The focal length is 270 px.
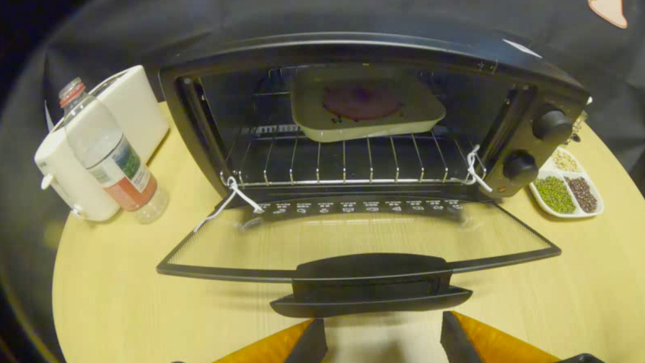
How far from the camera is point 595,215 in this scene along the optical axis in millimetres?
212

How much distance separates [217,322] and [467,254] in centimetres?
25.1

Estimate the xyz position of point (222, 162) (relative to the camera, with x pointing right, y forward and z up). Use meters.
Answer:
(-0.095, 0.234, 0.022)

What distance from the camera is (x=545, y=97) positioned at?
0.146 meters

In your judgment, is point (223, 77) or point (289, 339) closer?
point (289, 339)

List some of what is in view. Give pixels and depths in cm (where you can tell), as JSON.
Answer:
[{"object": "divided bean dish", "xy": [565, 187], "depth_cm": 24.7}, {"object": "black electric oven", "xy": [375, 126], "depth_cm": 24.5}, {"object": "plastic bottle", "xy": [107, 151]}]

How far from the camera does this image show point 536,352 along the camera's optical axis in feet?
0.195

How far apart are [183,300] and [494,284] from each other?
0.305m

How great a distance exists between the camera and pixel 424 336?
0.167m

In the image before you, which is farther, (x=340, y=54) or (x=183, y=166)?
(x=183, y=166)

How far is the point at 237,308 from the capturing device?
20.0 centimetres

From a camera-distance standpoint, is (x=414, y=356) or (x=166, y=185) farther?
(x=166, y=185)

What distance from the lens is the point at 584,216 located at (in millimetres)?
214

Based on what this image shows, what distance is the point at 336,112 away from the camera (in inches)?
10.15

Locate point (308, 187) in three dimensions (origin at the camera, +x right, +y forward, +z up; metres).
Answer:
(-0.015, 0.272, -0.007)

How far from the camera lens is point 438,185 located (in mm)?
248

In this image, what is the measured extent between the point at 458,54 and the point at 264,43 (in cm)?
12.9

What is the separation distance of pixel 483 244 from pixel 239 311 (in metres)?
0.250
